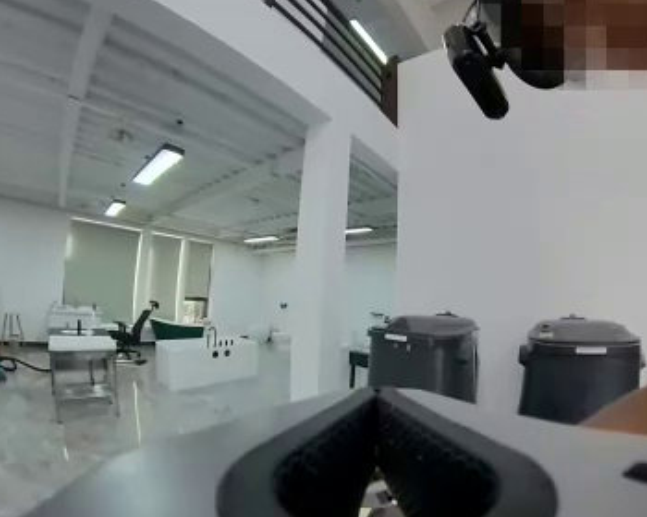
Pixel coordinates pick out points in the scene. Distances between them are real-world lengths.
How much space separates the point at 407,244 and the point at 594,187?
155.8cm

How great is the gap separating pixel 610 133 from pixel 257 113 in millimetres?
2791

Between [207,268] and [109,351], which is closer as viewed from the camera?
[109,351]

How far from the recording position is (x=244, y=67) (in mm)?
1328

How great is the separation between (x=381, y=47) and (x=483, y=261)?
5.20 metres

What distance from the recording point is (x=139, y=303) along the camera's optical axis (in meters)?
5.79

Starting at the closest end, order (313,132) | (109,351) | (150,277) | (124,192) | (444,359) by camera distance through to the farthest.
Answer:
(444,359), (313,132), (109,351), (124,192), (150,277)

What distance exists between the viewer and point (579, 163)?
4.872ft

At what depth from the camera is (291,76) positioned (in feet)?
4.85

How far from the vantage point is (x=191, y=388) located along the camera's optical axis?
147.21 inches

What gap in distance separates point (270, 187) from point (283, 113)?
1798 millimetres

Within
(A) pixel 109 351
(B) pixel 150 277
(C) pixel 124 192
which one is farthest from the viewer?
(B) pixel 150 277

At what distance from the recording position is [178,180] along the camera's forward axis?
3.70 meters

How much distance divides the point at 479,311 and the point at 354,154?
5.322 feet

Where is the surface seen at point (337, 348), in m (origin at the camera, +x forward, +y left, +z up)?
(1.709, -0.079, -0.563)

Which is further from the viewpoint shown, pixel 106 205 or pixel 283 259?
pixel 283 259

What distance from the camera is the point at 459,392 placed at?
50.12 inches

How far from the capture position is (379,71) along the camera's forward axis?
2693 mm

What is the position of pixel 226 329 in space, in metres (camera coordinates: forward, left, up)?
(6.495, 2.319, -1.675)

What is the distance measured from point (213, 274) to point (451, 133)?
5692mm

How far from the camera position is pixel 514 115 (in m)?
1.82

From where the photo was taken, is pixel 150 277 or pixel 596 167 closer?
pixel 596 167

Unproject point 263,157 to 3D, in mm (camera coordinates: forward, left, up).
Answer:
(2979, 672, 1097)
